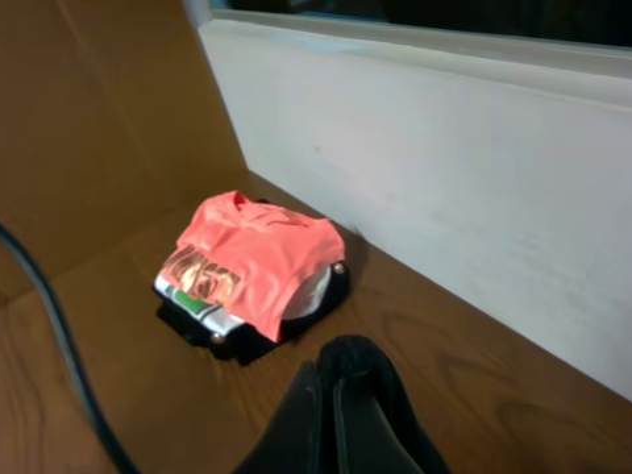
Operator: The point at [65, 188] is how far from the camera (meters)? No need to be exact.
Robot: ~0.89 meters
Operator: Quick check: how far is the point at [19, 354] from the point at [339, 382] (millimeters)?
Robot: ~900 millimeters
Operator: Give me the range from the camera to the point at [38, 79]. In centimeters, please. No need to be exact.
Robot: ~79 centimeters
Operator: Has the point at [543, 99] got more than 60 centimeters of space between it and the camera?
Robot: No
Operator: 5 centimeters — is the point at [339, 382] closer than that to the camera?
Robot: No
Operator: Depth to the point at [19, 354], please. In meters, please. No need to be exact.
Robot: ~0.78 meters
